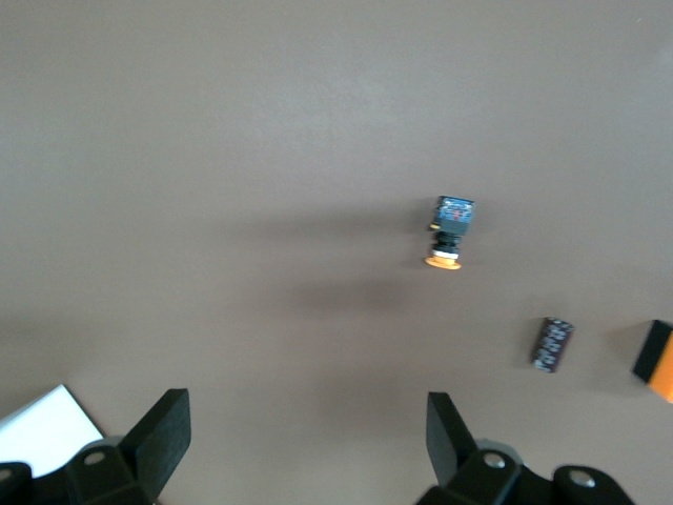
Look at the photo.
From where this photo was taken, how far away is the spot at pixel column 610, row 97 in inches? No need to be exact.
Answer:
17
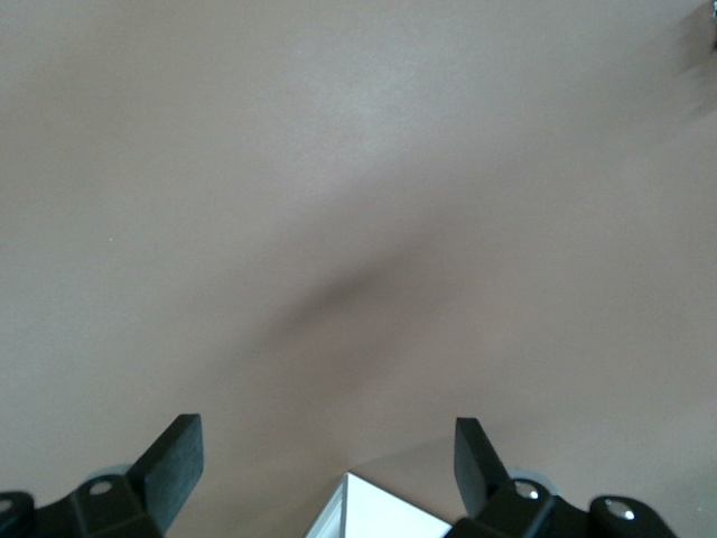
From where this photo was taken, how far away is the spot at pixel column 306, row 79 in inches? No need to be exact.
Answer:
15
